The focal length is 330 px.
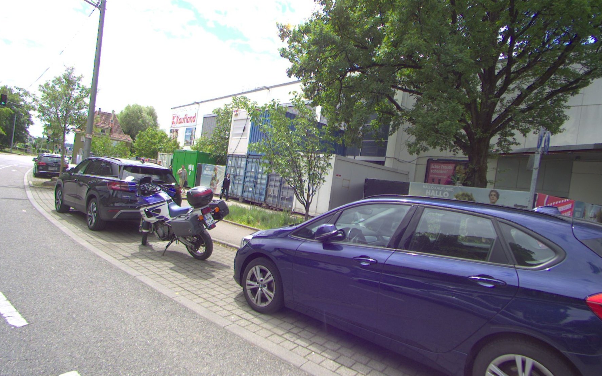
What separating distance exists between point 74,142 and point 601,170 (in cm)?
8514

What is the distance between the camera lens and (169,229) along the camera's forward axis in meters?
6.08

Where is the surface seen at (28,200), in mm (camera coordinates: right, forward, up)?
(-9151, 11163, -408)

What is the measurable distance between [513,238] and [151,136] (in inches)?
1896

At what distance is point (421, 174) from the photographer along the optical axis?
24748 millimetres

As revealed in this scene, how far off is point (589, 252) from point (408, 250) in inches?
47.8

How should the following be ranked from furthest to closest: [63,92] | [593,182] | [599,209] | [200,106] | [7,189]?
1. [200,106]
2. [593,182]
3. [63,92]
4. [599,209]
5. [7,189]

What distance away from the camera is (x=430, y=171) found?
24100mm

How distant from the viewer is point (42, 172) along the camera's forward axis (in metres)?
20.7

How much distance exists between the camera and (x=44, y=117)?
16.5m

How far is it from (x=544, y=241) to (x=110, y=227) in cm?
851

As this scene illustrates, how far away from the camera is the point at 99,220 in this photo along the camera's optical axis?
726 cm

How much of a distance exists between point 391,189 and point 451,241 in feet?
27.3

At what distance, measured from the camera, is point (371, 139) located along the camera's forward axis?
81.8 ft

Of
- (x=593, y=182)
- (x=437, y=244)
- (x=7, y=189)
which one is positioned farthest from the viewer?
(x=593, y=182)

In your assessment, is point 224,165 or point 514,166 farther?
point 224,165

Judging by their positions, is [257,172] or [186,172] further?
[186,172]

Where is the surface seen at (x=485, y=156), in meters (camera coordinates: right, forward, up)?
(8.27, 14.95, 1.34)

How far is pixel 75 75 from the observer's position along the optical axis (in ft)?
55.9

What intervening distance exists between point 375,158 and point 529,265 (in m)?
22.3

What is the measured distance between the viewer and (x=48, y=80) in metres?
15.9

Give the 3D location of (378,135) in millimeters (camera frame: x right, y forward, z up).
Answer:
(5272, 22723, 3434)

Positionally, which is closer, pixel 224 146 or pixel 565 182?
pixel 565 182
